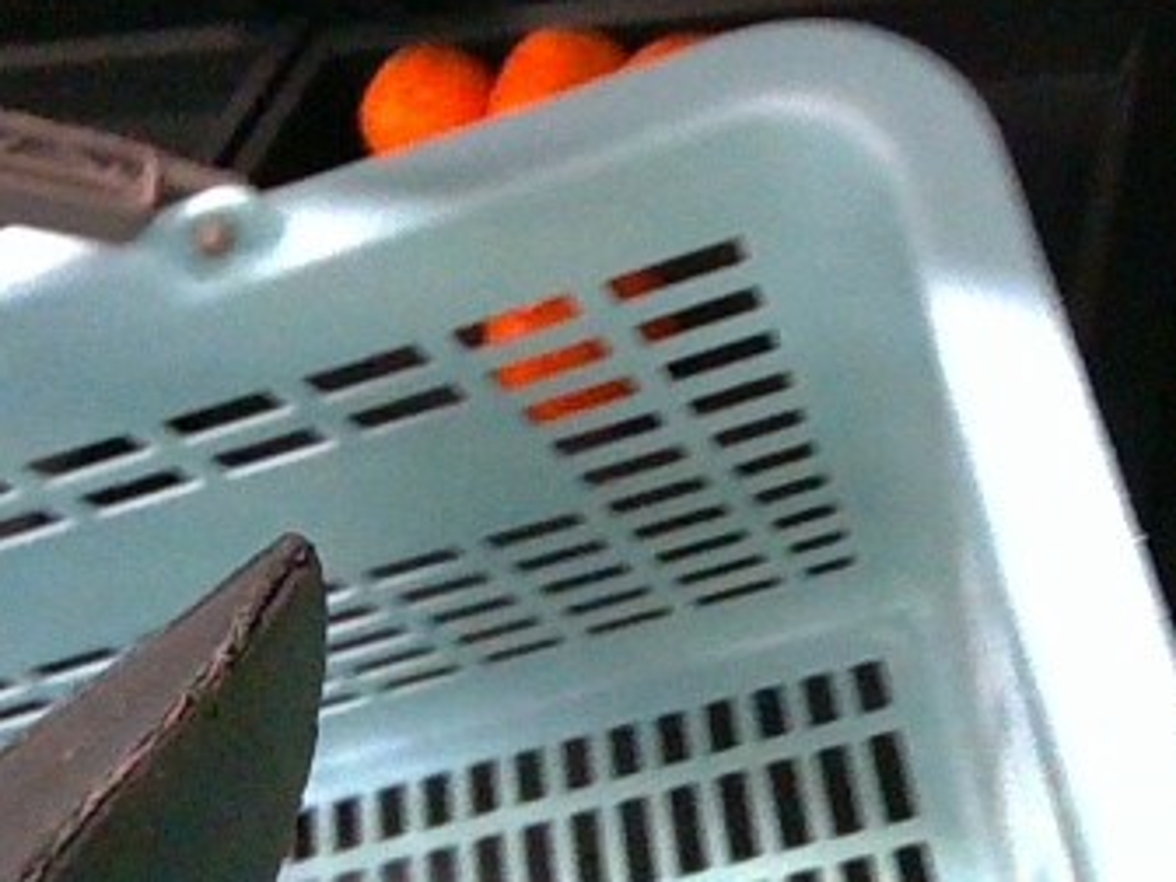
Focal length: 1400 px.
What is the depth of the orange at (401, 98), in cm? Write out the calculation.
True span: about 8.4 cm
Opposite edges: (357, 115), (485, 67)
Span in the image = sqrt((485 - 357)^2 + (115 - 67)^2) = 137 px
Distance from the camera = focal length * true span / span in the image = 1400 * 8.4 / 137 = 85.8 cm
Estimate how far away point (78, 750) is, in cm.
7.5
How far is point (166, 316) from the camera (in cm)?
24.1
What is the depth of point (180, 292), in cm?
23.9
